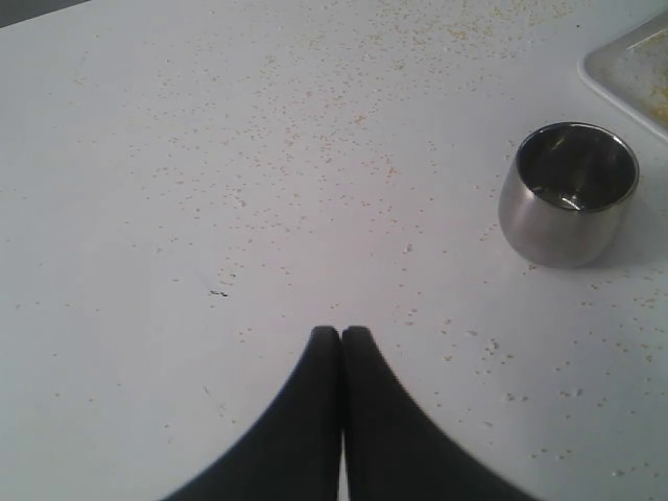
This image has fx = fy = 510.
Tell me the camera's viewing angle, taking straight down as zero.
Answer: 31 degrees
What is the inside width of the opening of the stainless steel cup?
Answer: 6 cm
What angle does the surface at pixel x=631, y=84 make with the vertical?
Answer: 89 degrees
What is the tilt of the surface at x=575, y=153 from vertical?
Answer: 11 degrees
